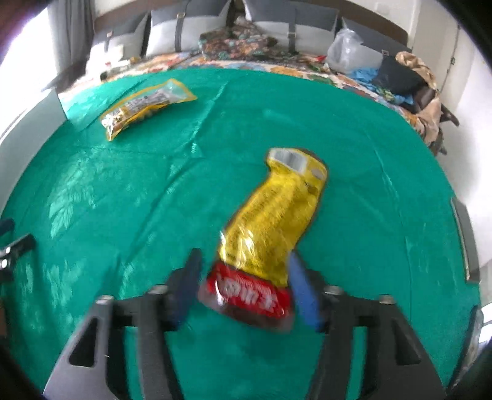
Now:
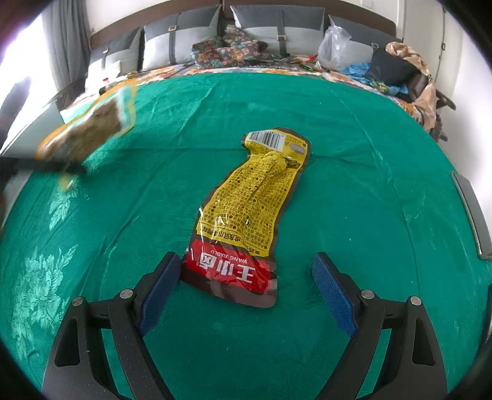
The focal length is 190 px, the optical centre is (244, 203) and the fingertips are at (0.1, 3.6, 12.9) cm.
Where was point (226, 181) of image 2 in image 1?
[249, 203]
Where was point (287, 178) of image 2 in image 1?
[308, 207]
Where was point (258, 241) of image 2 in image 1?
[280, 271]
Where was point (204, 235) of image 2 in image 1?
[228, 263]
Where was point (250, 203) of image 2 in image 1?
[275, 234]
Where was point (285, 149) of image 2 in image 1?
[307, 173]
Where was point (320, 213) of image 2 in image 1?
[334, 244]
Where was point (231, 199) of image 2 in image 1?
[256, 226]
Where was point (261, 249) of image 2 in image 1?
[281, 279]
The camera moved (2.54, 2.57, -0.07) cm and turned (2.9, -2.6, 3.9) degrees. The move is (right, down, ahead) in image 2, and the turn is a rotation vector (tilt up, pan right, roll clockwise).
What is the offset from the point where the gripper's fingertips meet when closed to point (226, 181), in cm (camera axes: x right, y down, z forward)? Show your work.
Match in image 1: (249, 203)
Lens distortion: small
Without the rotation = (249, 203) rotated by (-2.9, 2.6, -3.9) degrees = (258, 212)
Disparity in x = 258 - 226 = 32 px
Pixels from centre = 258 - 244 = 14 px
Depth = (focal length × move right - pixels from centre × move ahead) / disparity = (190 × 2.54 - 14 × (-0.07)) / 32 = (482.6 - (-0.98)) / 32 = 483.58 / 32 = 15.1 cm
Right of the camera = (x - centre x) × depth / focal length = (226 - 244) × 15.1 / 190 = -1.4 cm
Down from the camera = (y - centre y) × depth / focal length = (181 - 203) × 15.1 / 190 = -1.7 cm
Offset = (right, down, depth) - fingertips = (-1.4, -1.7, 15.1) - (0.1, 3.6, 12.9) = (-1.5, -5.3, 2.2) cm
Would the fingertips close on that exact spot? no
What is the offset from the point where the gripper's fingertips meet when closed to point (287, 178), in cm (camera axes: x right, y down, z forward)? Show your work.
Match in image 1: (308, 207)
Lens distortion: small
Without the rotation = (308, 207) rotated by (-2.9, 2.6, -3.9) degrees = (318, 212)
Disparity in y = 212 - 178 = 34 px
Pixels from centre = 212 - 203 = 9 px
Depth = (focal length × move down - pixels from centre × move ahead) / disparity = (190 × 2.57 - 9 × (-0.07)) / 34 = (488.3 - (-0.63)) / 34 = 488.93 / 34 = 14.4 cm
Right of the camera = (x - centre x) × depth / focal length = (287 - 244) × 14.4 / 190 = 3.3 cm
Down from the camera = (y - centre y) × depth / focal length = (178 - 203) × 14.4 / 190 = -1.9 cm
Offset = (right, down, depth) - fingertips = (3.3, -1.9, 14.4) - (0.1, 3.6, 12.9) = (3.2, -5.5, 1.5) cm
Would the fingertips close on that exact spot? no
